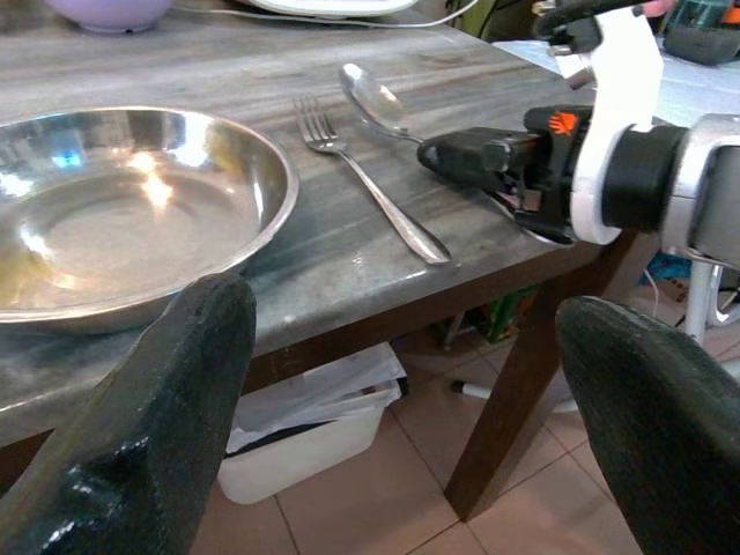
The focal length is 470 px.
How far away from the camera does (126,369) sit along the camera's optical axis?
65 millimetres

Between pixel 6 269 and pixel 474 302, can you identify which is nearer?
pixel 6 269

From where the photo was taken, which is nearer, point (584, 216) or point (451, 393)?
point (584, 216)

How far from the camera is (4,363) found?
0.17 metres

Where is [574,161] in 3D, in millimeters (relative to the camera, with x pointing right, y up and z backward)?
(92, 53, -217)

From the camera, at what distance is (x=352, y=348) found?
0.23m

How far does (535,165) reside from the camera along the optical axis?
23.7cm

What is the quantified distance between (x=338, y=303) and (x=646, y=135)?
15.0cm

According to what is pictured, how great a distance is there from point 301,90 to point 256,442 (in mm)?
489

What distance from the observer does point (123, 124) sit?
250mm

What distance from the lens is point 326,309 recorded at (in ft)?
0.68

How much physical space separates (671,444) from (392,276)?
0.537 feet

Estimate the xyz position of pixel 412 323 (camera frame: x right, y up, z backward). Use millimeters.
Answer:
(19, -25, -249)

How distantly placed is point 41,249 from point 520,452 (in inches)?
26.84

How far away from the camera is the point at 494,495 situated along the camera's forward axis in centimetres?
81.4

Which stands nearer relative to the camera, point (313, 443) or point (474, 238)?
point (474, 238)

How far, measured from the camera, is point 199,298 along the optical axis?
0.08 metres

